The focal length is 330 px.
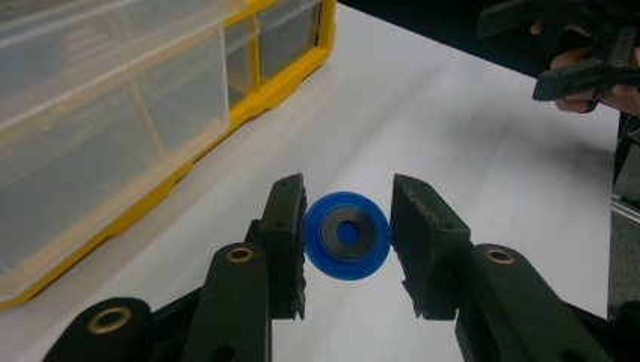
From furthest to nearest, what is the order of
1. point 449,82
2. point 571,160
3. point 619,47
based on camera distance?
point 449,82, point 571,160, point 619,47

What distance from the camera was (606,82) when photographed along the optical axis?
0.228 m

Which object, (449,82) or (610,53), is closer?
(610,53)

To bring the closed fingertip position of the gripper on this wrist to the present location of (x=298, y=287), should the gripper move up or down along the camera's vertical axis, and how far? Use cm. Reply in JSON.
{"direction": "down", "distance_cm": 1.9}

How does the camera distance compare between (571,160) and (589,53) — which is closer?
(589,53)

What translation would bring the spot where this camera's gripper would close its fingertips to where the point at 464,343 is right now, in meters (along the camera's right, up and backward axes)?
(0.020, -0.026, 0.046)

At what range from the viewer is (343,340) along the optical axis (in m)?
0.226

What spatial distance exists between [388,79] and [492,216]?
21.6 cm

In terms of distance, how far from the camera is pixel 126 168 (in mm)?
219

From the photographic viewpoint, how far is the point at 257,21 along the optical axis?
0.277 metres

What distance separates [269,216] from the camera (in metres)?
0.079

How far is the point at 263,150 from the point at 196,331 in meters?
0.285

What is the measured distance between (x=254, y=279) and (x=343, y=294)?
0.649 feet

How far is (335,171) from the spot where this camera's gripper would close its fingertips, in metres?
0.206

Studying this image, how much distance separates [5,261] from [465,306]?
234 millimetres

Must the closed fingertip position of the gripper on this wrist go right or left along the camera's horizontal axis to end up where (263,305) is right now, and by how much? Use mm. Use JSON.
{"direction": "left", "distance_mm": 19}

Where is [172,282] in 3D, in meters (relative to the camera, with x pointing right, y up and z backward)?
(-0.107, -0.074, -0.237)

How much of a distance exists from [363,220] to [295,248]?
0.023 m

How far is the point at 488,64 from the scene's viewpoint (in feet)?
1.533

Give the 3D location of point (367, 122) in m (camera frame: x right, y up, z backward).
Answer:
(0.053, 0.065, -0.368)

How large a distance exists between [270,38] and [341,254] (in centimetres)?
28.8

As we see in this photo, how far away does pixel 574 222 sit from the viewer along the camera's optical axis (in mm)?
310

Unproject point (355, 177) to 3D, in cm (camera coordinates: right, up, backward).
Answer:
(3.4, 0.4, -31.7)

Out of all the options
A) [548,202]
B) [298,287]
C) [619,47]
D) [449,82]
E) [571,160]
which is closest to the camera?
[298,287]

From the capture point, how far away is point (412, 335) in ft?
0.762

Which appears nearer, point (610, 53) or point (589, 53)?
point (610, 53)

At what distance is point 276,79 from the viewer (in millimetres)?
359
